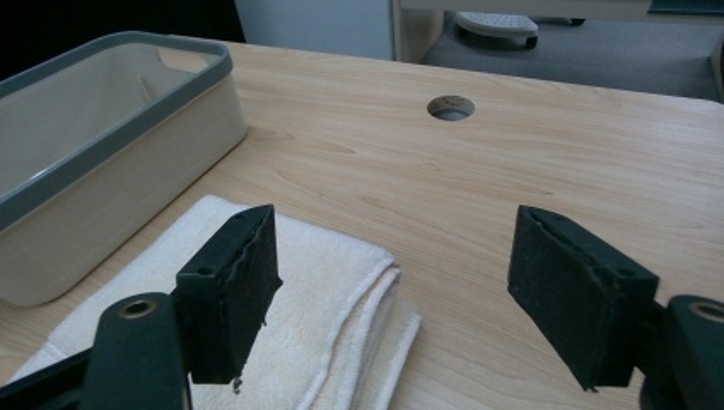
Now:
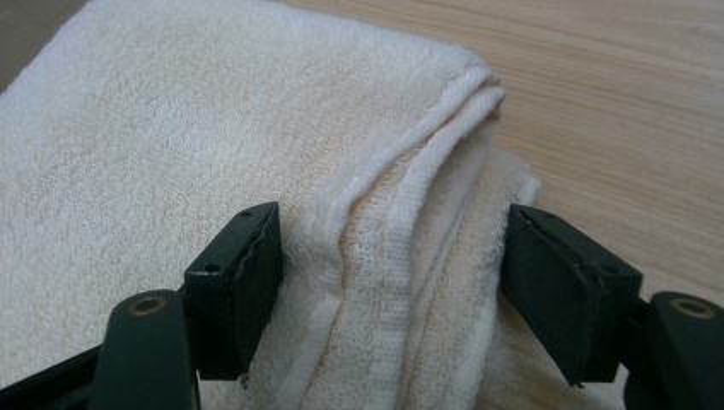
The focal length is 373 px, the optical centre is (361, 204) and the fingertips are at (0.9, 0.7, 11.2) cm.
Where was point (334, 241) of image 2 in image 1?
[331, 342]
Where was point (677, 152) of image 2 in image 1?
[492, 303]
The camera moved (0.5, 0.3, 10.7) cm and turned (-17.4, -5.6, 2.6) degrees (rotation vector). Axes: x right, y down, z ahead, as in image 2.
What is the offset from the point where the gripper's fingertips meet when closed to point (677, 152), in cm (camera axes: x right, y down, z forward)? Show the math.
Same point in image 1: (492, 303)
Lens distortion: small
Without the rotation = (492, 303) rotated by (17.4, 5.6, -2.6) degrees = (532, 182)
Shift in x = 532 - 677 = -145 px
Pixels from centre = 532 - 361 = 171 px
Depth = (focal length * move right - pixels from centre * move ahead) / shift = (373 * 0.5 - 171 * 10.7) / (-145) = (186.5 - 1829.7) / (-145) = -1643.2 / (-145) = 11.3 cm
Right of the camera = (x - centre x) * depth / focal length = (677 - 361) * 11.3 / 373 = 9.6 cm
Down from the camera = (y - centre y) * depth / focal length = (152 - 204) * 11.3 / 373 = -1.6 cm
From the fingertips = (right, down, depth) - fingertips = (9.6, -1.6, 11.3) - (0.9, 0.7, 11.2) = (8.7, -2.3, 0.1) cm
Between the fingers? no
